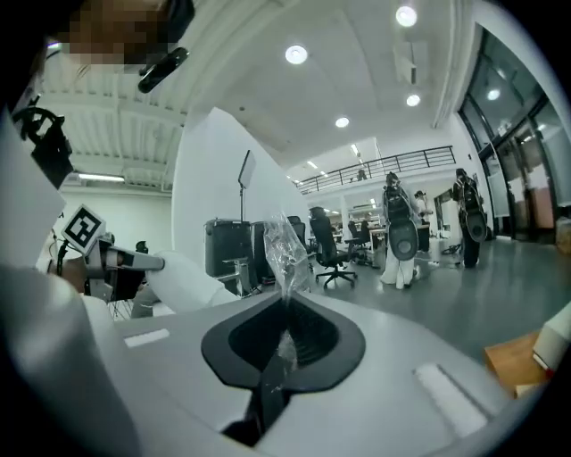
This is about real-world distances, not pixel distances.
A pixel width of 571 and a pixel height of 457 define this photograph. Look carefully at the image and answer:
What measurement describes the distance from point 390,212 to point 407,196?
0.269 meters

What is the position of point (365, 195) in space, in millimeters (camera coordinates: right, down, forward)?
(3297, -1309, 5218)

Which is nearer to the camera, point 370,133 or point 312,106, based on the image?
point 312,106

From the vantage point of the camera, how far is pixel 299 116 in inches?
184.13

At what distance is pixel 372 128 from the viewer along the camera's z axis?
184.55 inches

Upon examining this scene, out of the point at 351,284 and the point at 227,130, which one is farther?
the point at 227,130

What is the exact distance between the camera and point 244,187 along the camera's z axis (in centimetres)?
149.5

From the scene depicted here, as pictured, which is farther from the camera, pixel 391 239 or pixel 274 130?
pixel 274 130

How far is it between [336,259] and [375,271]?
3.341ft

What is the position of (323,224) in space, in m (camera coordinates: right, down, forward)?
(0.468, -0.016, 1.747)

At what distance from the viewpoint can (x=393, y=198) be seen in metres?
1.275

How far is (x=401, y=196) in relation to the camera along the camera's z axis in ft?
3.944

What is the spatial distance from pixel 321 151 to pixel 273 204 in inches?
216.43

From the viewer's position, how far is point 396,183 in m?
1.315

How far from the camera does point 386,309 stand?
1.024m

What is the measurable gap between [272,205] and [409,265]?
2.700m

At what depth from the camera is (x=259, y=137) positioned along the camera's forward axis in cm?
577.2

